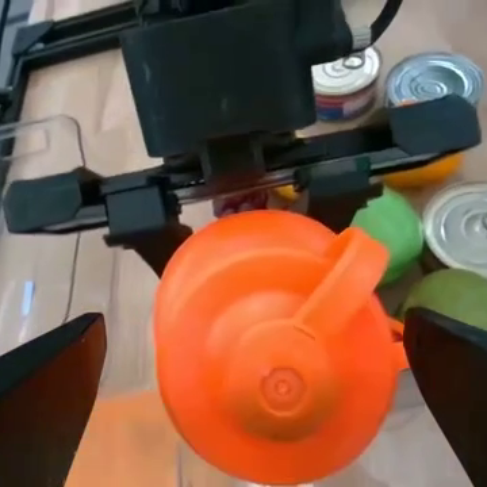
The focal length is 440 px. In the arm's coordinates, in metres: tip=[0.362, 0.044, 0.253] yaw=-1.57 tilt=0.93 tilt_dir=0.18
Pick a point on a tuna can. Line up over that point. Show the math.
Tuna can: at (483, 222)
Where the gripper would land: (252, 324)
Error right in the image: about 0.151 m
Error up in the image: about 0.148 m
Image right, in the arm's axes = (cos(yaw), sin(yaw)) = (cos(-1.57), sin(-1.57)) = (0.001, -1.000)
Image up, in the arm's axes = (-sin(yaw), cos(yaw)) = (1.000, 0.001)
Move = error right * image right + error up * image up = 0.151 * (0.001, -1.000) + 0.148 * (1.000, 0.001) = (0.148, -0.151) m
Goal = tip + move = (0.362, 0.044) + (0.148, -0.151) = (0.510, -0.107) m
Distance to move = sqrt(0.148^2 + (-0.151)^2) = 0.211 m
Lined up to begin with (within 0.02 m)? 0.211 >= 0.02, so no
